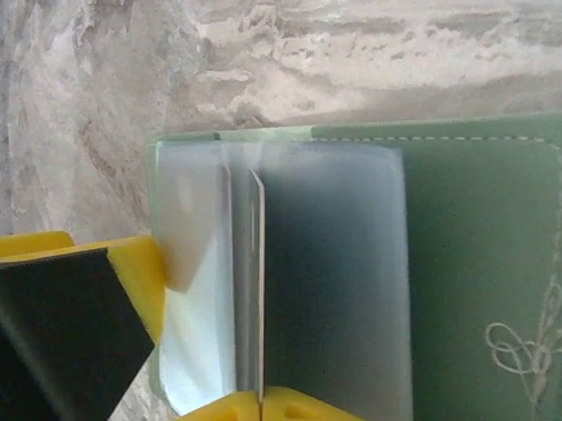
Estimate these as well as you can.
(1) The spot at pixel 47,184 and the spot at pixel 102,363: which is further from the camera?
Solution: The spot at pixel 47,184 is more distant.
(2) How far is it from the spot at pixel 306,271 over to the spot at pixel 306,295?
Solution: About 0.5 cm.
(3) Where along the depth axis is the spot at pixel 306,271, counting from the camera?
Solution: Close to 11.6 cm.
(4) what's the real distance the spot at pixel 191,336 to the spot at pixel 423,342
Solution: Around 8.7 cm, point to point.
